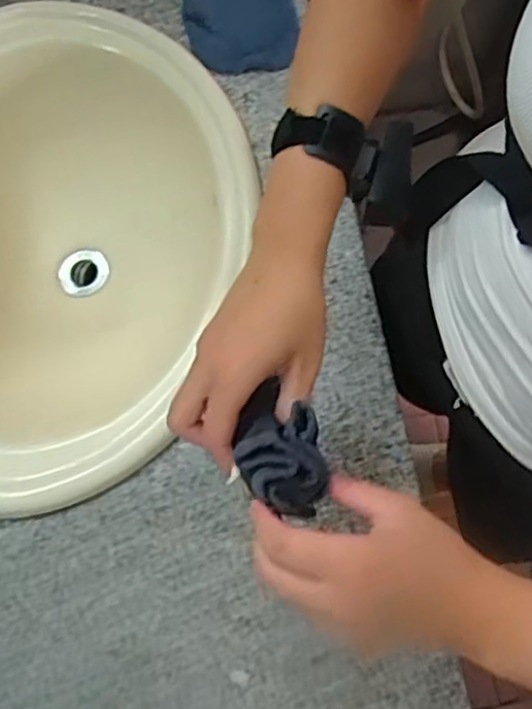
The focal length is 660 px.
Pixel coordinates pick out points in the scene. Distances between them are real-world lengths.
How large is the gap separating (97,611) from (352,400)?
0.274 m

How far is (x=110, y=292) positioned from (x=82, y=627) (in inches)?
13.83

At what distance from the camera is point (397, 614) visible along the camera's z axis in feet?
1.217

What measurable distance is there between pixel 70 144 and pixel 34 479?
36.2 centimetres

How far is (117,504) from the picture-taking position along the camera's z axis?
2.047ft

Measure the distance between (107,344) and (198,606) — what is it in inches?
11.80

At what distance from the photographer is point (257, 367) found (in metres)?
0.408

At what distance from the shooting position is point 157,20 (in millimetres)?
721

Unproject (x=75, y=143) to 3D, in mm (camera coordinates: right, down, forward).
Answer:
(-212, -242, 741)

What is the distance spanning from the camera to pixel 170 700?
58.9 centimetres

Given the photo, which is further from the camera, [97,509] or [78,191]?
[78,191]

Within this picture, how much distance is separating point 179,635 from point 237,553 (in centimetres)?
7.5

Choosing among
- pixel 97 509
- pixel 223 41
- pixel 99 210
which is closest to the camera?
pixel 97 509

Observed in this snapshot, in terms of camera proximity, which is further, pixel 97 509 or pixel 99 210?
pixel 99 210

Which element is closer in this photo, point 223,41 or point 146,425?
point 146,425

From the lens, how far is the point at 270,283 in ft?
1.324

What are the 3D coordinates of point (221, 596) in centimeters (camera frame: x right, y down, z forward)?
(-3.3, 19.4, 60.0)

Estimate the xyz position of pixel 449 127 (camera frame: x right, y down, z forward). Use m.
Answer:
(0.437, -0.545, 1.474)

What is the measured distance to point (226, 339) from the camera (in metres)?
0.411

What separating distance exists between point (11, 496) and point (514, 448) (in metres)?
0.423

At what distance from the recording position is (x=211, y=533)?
61.3cm

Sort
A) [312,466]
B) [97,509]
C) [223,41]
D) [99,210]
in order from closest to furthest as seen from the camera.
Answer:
[312,466] < [97,509] < [223,41] < [99,210]

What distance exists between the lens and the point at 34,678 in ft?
1.973
